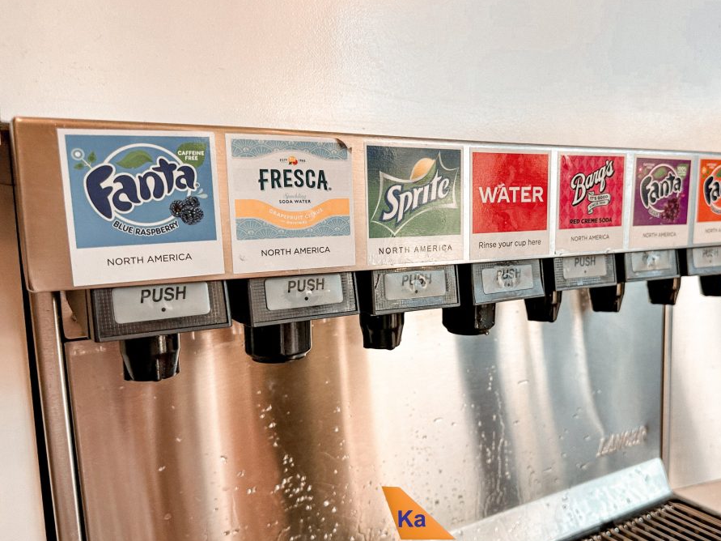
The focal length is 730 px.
Query: What's the camera-distance offset of point (428, 81) beyond the black nozzle at pixel (277, 342), in centimeters? Just the number.
Result: 9.4
Query: please estimate depth for the dispenser nozzle at pixel (150, 357)
Measure in centimeters. Just the number.
Result: 44.3
Query: depth from camera for point (237, 194)
Measure in centimeters. Just the number.
Result: 40.9
Query: Range to point (133, 462), in centimeters? Just the number.
Result: 54.8
Query: From where this photo was taken, how far away is point (608, 225), in centimeters? Just the number.
Result: 54.0
Query: Calculate the distance from the dispenser nozzle at pixel (150, 357) to the black nozzle at pixel (277, 342). Measure in centimeters. Just the number.
Result: 7.8
Query: Distance of point (133, 462) relative to point (237, 194), in centimeters? Just the number.
Result: 25.7
